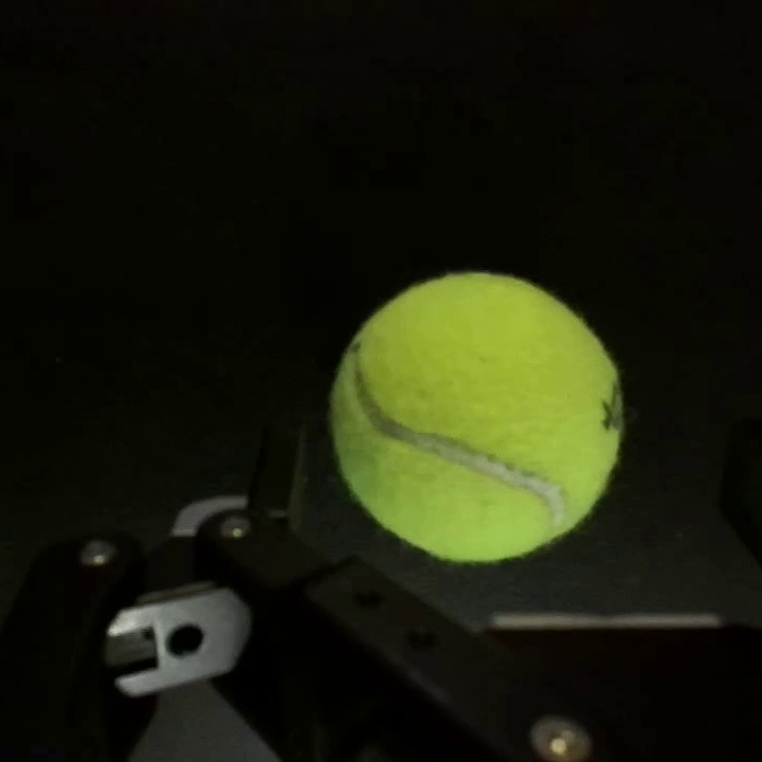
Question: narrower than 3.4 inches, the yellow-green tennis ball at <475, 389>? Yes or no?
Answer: yes

